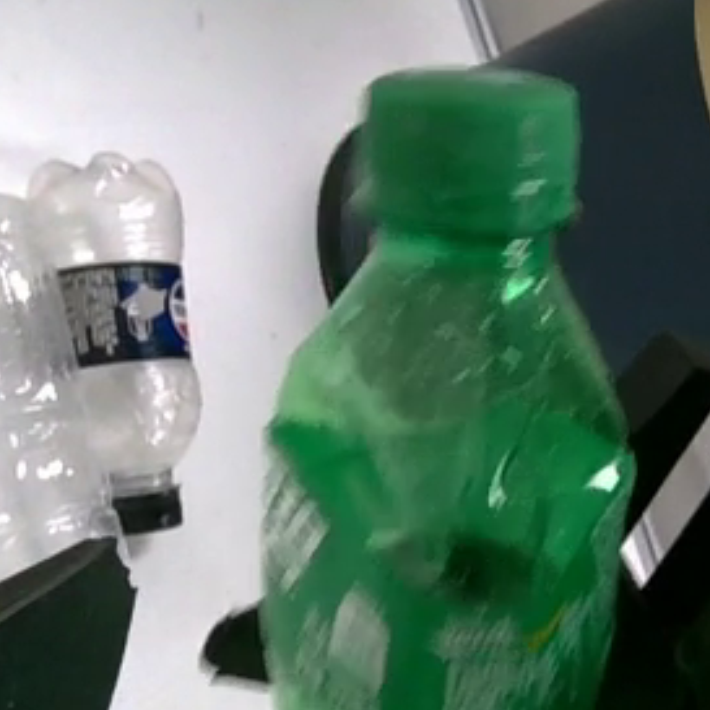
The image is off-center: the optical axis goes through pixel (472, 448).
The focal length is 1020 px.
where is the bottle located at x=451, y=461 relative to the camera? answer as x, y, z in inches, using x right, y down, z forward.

(-0.1, 0.1, 5.8)

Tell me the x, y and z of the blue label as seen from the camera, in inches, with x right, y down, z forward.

(-5.4, -2.2, 16.0)

